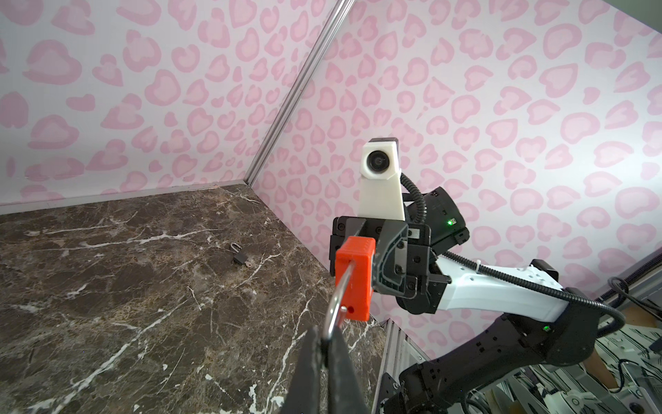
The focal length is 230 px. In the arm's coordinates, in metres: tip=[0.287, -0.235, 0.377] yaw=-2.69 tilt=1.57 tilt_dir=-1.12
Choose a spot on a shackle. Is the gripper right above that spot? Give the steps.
Shackle: pixel (332, 318)
Spot straight below the gripper: (320, 340)
Gap right in the image ≈ -0.001 m
Gap up in the image ≈ 0.002 m
Image right, in the arm's axes = (cos(yaw), sin(yaw)) = (cos(-2.69), sin(-2.69)) = (-0.900, -0.436)
Image up, in the arm's axes = (-sin(yaw), cos(yaw)) = (0.436, -0.900)
Move = gap right · image right + gap up · image up = -0.001 · (-0.900, -0.436) + 0.002 · (0.436, -0.900) = (0.002, -0.001) m
Target = tip + move = (0.287, -0.235) + (0.002, -0.001) = (0.289, -0.236) m
Distance to move = √(0.002² + (-0.001)²) = 0.002 m
Lined up (within 0.02 m)? 0.002 < 0.02, so yes
